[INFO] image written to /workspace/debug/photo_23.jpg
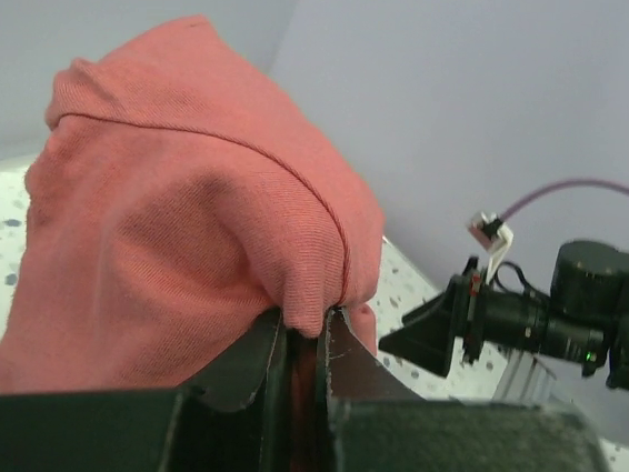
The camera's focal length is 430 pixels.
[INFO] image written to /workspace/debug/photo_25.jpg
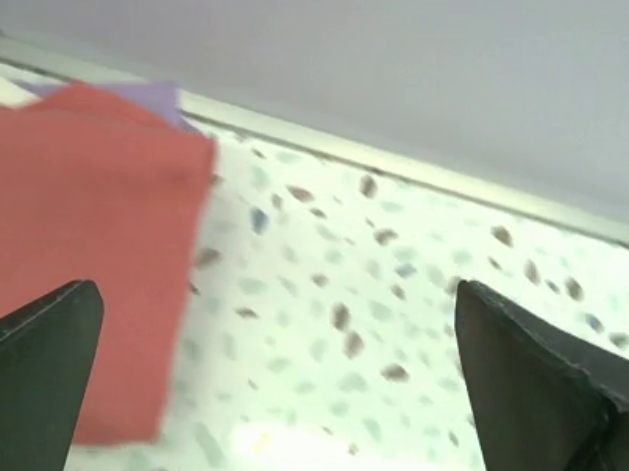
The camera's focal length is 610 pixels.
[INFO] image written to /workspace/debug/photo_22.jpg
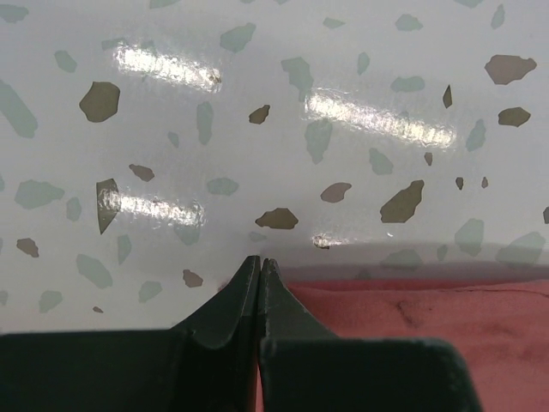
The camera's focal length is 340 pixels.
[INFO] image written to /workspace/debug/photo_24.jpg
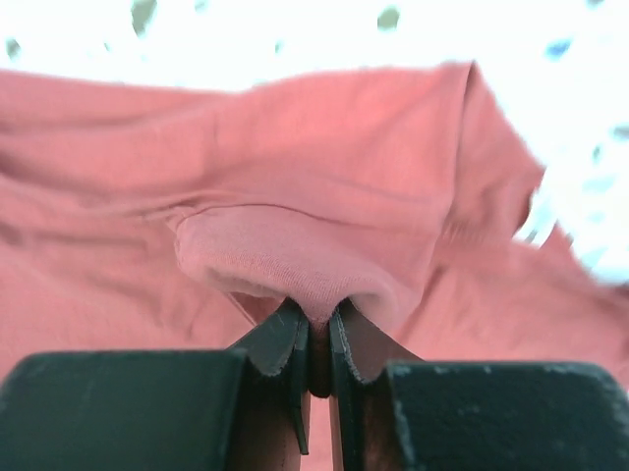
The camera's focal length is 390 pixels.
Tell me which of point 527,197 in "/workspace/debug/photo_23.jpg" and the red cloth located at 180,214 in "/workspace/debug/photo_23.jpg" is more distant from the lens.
point 527,197 in "/workspace/debug/photo_23.jpg"
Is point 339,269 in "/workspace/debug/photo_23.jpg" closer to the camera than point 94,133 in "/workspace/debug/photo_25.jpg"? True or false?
True.
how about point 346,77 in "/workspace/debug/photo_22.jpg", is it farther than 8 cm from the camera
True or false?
True.
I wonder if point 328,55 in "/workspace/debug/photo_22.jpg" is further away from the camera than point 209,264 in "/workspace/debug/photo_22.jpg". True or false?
False.
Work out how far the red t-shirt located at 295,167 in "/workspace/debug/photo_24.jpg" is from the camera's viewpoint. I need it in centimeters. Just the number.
18.9
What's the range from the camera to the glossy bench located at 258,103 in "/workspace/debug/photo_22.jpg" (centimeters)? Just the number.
14.1
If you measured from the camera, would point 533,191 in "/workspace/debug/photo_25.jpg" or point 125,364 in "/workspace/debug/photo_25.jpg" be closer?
point 125,364 in "/workspace/debug/photo_25.jpg"
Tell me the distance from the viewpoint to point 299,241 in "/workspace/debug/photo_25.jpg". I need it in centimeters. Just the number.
50.4
